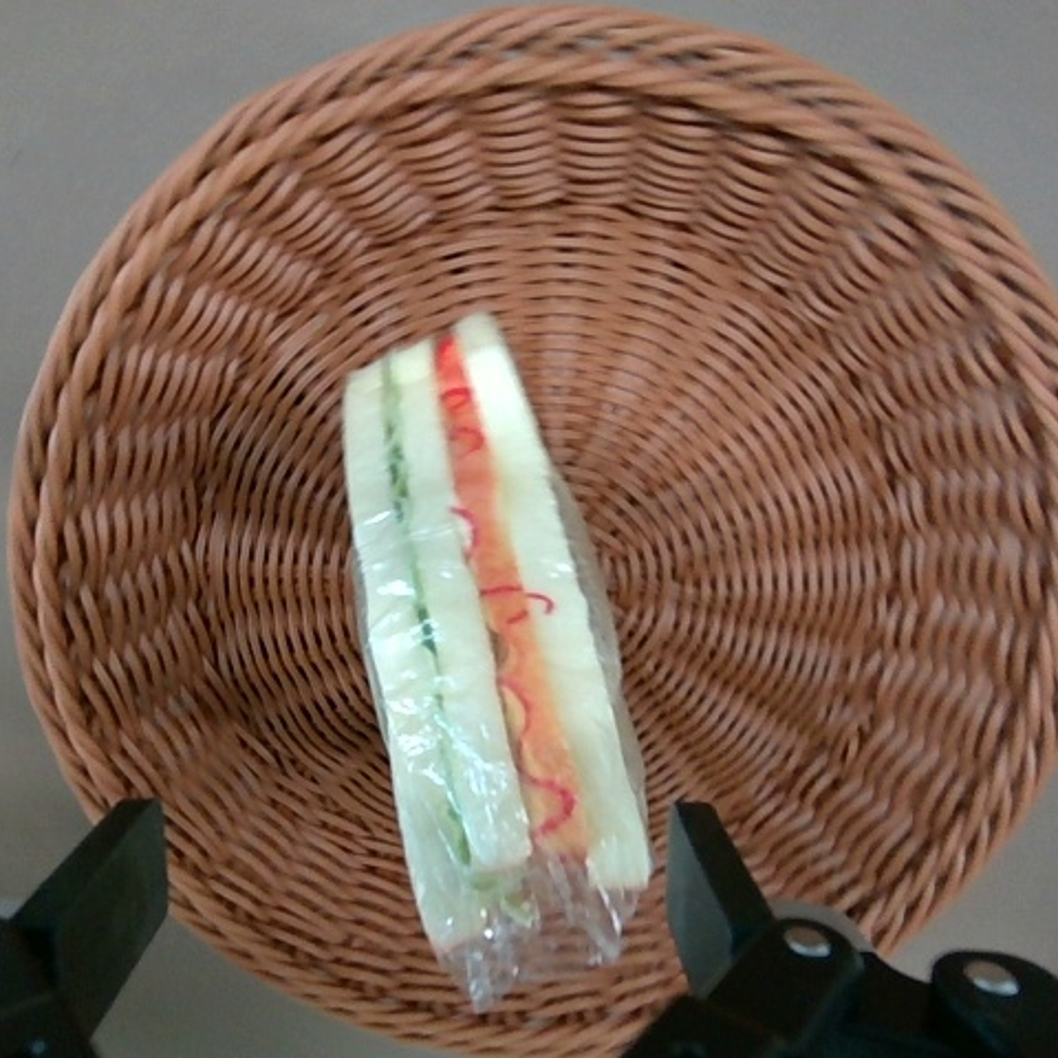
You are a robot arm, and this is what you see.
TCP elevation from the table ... 127 millimeters
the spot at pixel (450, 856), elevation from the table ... 125 millimeters
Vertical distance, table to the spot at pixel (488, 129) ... 44 millimeters
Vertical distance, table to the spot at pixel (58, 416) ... 58 millimeters
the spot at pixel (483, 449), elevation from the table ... 67 millimeters
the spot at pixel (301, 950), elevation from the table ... 47 millimeters
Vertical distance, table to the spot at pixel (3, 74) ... 0 millimeters
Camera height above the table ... 273 millimeters
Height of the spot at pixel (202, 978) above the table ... 0 millimeters
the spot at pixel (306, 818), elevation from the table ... 17 millimeters
